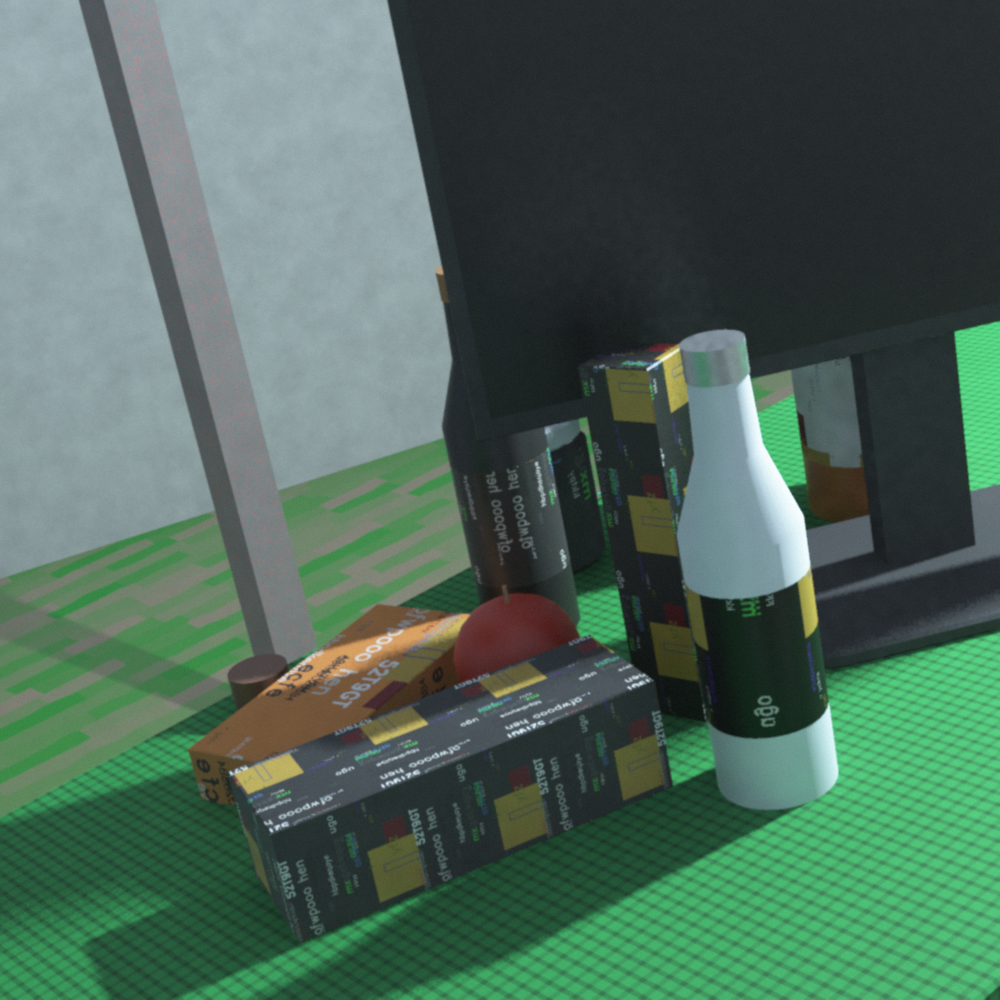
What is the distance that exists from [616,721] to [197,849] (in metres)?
0.235

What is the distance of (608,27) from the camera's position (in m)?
0.931

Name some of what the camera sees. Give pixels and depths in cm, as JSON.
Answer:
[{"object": "box", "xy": [647, 507], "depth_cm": 92.7}]

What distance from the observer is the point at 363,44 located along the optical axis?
369.5cm

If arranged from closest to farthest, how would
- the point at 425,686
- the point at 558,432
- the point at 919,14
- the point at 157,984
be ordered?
the point at 157,984
the point at 919,14
the point at 425,686
the point at 558,432

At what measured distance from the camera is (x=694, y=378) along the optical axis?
813 millimetres

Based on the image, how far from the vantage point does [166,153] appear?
8.092 feet

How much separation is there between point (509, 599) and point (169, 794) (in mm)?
218

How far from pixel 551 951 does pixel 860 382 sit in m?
0.406

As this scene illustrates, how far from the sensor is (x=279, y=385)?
3831 millimetres

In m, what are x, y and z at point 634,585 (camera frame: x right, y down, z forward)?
(0.071, 0.045, 0.954)

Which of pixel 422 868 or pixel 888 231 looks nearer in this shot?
pixel 422 868

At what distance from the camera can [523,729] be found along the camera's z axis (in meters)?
0.868

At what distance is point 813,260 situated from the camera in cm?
99.1

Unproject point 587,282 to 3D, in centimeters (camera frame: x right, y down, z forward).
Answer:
(4.7, -11.8, 97.6)

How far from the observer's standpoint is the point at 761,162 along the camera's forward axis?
0.968 metres

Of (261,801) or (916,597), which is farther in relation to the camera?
(916,597)

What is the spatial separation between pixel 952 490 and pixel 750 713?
0.908 feet
